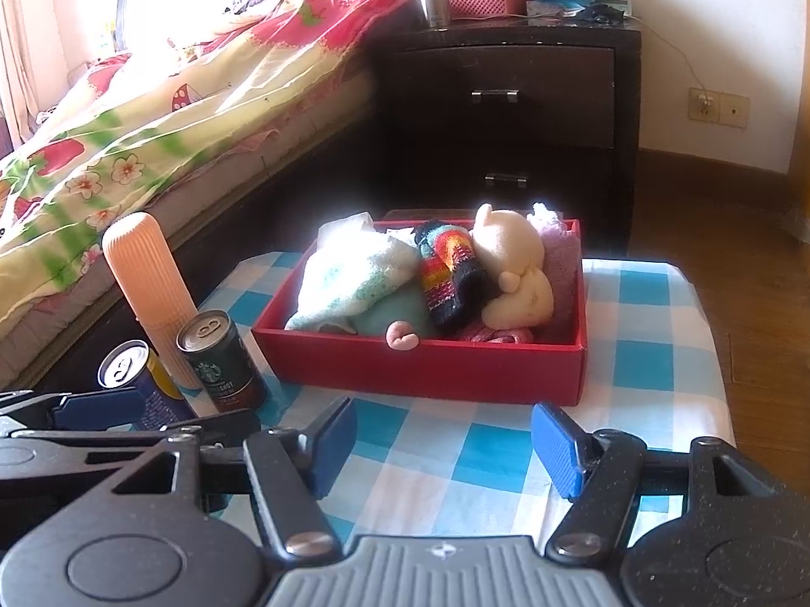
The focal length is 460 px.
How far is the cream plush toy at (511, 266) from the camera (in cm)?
35.4
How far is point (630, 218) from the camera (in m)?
0.849
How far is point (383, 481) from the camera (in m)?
0.323
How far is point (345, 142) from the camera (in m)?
0.838
